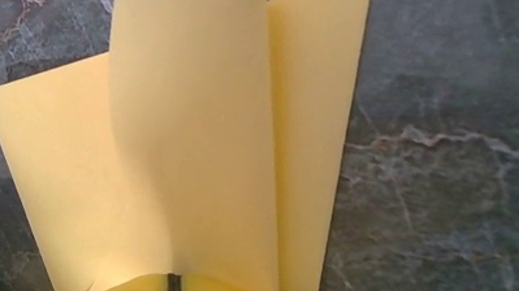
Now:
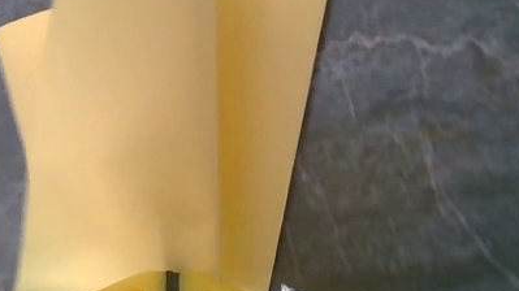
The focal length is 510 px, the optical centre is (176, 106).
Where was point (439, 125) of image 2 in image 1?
out of view
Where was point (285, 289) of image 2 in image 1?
out of view
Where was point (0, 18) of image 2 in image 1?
out of view
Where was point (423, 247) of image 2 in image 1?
out of view
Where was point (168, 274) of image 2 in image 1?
on the gripper
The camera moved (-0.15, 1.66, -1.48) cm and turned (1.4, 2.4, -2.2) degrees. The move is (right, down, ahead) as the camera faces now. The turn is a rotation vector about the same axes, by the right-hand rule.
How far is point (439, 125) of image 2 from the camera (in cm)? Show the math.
In image 1: out of view, so can't triangulate
Depth ≈ 7.5 cm
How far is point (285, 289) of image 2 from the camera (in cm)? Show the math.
In image 1: out of view, so can't triangulate
Depth ≈ 9.6 cm
